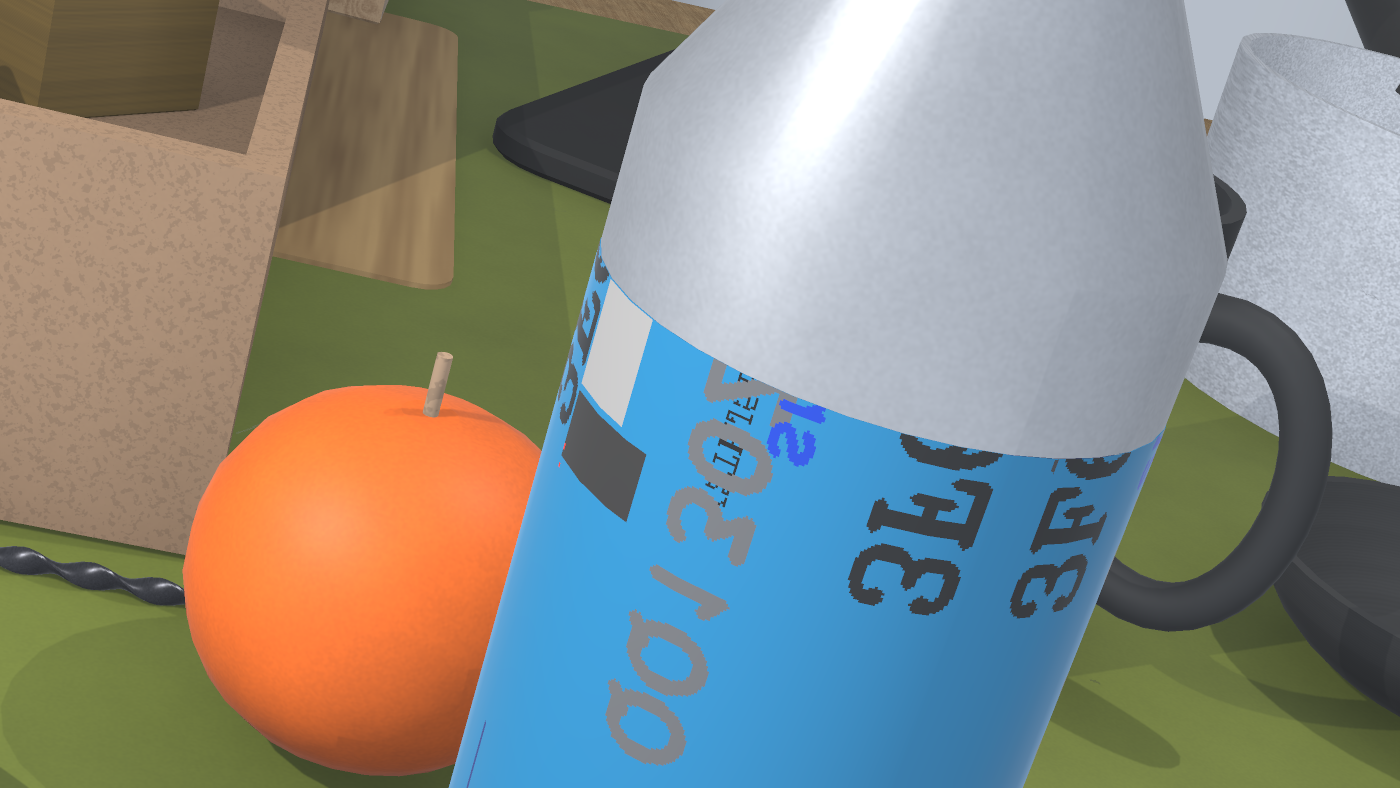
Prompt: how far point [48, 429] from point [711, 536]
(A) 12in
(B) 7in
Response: B

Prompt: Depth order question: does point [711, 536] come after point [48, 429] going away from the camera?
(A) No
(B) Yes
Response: A

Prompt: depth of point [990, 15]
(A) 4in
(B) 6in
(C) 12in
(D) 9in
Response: D

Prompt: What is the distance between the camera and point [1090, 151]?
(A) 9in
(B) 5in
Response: A

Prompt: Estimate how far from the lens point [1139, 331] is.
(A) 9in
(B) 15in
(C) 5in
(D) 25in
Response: A

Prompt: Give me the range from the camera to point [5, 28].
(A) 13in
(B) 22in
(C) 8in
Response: B

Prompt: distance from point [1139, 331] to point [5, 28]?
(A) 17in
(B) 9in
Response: A

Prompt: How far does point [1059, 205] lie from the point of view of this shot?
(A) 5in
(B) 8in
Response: B

